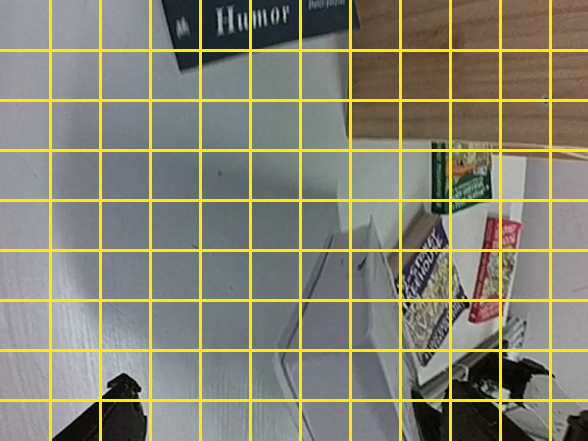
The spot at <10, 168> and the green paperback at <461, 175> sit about 542 mm from each other.
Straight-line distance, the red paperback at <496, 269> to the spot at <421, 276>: 300 mm.
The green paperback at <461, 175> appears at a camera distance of 571 mm.
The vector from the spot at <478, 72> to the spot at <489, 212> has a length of 464 mm.
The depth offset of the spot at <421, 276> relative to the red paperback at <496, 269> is -207 mm.
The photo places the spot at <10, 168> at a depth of 232 mm.
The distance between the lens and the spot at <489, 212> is 722 mm.
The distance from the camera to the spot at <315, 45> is 389 mm.
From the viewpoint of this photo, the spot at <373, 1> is 390 mm away.
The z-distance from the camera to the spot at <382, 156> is 482 mm.
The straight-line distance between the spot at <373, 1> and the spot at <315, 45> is 81 mm.
